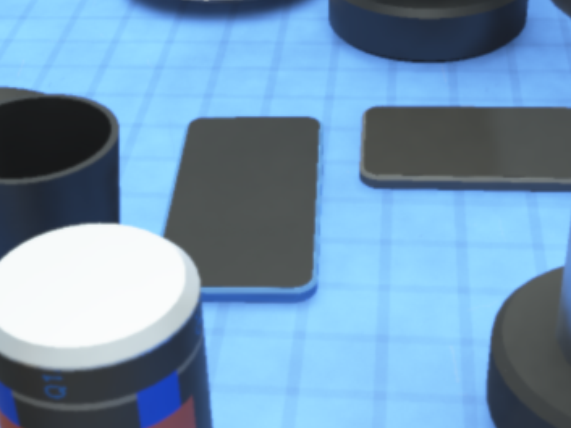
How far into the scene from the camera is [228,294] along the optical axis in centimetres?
51.7

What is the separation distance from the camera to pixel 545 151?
60.4cm

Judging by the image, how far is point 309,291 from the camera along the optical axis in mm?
518

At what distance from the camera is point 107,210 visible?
451mm

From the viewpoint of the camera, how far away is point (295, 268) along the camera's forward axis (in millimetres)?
527

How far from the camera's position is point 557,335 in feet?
1.445

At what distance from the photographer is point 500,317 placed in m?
0.456

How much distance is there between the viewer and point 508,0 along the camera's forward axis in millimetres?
700

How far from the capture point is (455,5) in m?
0.690
